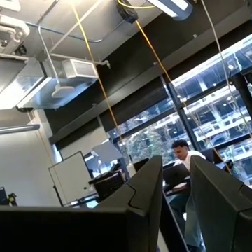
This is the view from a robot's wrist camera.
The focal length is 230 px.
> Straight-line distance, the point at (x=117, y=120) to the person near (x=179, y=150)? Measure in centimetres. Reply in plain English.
The Euclidean distance from the point at (x=117, y=120) to the person near (x=179, y=150) measures 138.6 cm.
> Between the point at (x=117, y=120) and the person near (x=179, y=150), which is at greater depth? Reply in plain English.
Checking the point at (x=117, y=120) against the person near (x=179, y=150), the farther from the camera turns out to be the point at (x=117, y=120).
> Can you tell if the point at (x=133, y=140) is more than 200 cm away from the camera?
Yep.
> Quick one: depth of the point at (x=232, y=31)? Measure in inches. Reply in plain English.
Along the camera's viewing axis, the point at (x=232, y=31) is 112.2 in out.
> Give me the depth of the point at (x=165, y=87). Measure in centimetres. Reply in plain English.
The point at (x=165, y=87) sits 336.3 cm from the camera.
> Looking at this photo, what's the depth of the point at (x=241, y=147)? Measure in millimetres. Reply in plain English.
From the viewpoint of this photo, the point at (x=241, y=147) is 2970 mm away.
